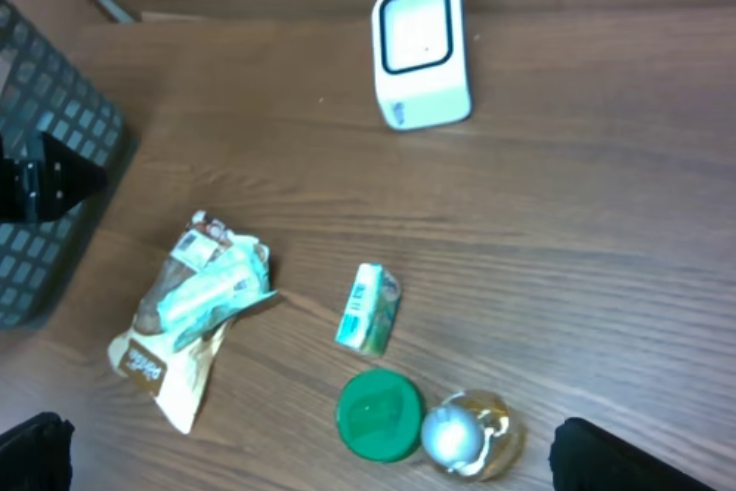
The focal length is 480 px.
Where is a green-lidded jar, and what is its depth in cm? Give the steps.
Location: (379, 414)
Opposite edges: (371, 461), (387, 370)
Apparent span = sqrt((387 - 371)**2 + (461 - 370)**2) = 92 px
Physical span ~ 6.4 cm
Depth = focal length * physical span / apparent span = 480 * 6.4 / 92 = 33.4 cm
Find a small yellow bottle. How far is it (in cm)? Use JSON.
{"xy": [473, 431], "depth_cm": 24.4}
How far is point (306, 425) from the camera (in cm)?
45.5
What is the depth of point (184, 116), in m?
0.705
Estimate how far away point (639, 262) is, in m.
0.385
